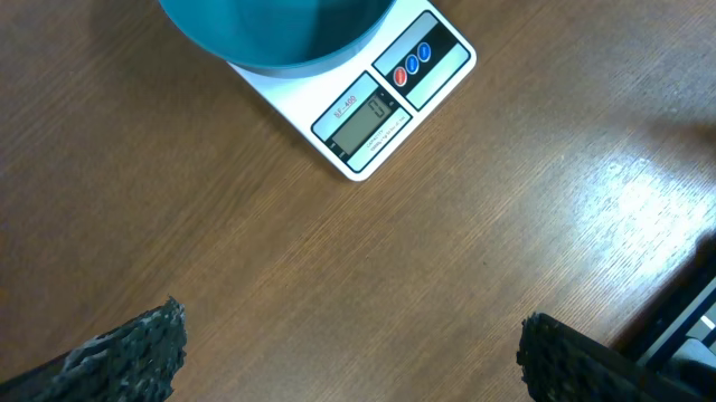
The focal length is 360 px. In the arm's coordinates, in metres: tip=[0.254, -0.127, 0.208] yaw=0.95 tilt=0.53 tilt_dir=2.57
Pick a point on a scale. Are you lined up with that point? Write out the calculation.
Scale: at (356, 106)
Where the gripper would land: (365, 260)
Error right in the image ~ -0.008 m
Error up in the image ~ 0.127 m
Image right, in the arm's axes = (cos(yaw), sin(yaw)) = (cos(0.95), sin(0.95)) = (0.582, 0.813)
Image up, in the arm's axes = (-sin(yaw), cos(yaw)) = (-0.813, 0.582)
Move = error right * image right + error up * image up = -0.008 * (0.582, 0.813) + 0.127 * (-0.813, 0.582) = (-0.108, 0.067) m
New position = tip + move = (0.254, -0.127) + (-0.108, 0.067) = (0.146, -0.060) m
Distance to move = sqrt((-0.108)**2 + 0.067**2) = 0.127 m
Lined up (within 0.02 m)? 0.127 >= 0.02, so no
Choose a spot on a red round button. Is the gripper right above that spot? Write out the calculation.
Red round button: at (401, 74)
Where the gripper would land: (365, 260)
Error right in the image ~ 0.029 m
Error up in the image ~ 0.155 m
Image right, in the arm's axes = (cos(yaw), sin(yaw)) = (cos(0.95), sin(0.95)) = (0.582, 0.813)
Image up, in the arm's axes = (-sin(yaw), cos(yaw)) = (-0.813, 0.582)
Move = error right * image right + error up * image up = 0.029 * (0.582, 0.813) + 0.155 * (-0.813, 0.582) = (-0.109, 0.114) m
New position = tip + move = (0.254, -0.127) + (-0.109, 0.114) = (0.145, -0.013) m
Distance to move = sqrt((-0.109)**2 + 0.114**2) = 0.158 m
Lined up (within 0.02 m)? 0.158 >= 0.02, so no
